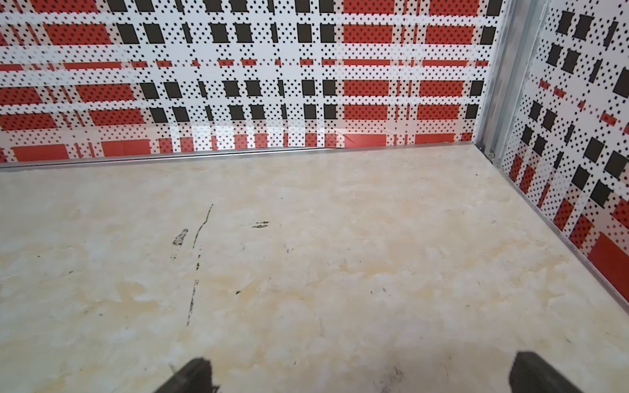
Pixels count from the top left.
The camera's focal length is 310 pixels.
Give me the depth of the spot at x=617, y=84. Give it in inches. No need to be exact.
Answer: 11 inches
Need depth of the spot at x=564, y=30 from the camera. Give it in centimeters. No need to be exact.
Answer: 33 centimeters
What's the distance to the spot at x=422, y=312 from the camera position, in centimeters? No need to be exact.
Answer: 23 centimeters
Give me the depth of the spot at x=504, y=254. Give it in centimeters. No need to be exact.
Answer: 27 centimeters
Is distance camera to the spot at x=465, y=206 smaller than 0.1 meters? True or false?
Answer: False
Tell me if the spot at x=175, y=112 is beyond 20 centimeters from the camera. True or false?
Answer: True
